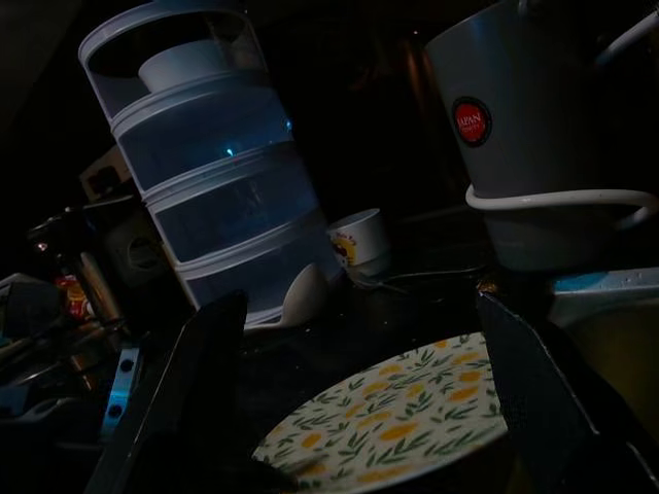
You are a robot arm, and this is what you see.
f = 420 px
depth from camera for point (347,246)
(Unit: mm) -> Point (347,246) appears at a camera distance of 587 millimeters.
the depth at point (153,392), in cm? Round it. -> Point (153,392) has a depth from the camera of 7 centimeters.
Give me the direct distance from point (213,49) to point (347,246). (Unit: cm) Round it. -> The straight-line distance between point (213,49) and point (347,246) is 31 centimeters.
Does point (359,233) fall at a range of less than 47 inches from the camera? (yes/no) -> yes
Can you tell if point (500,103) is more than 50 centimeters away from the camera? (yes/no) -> no
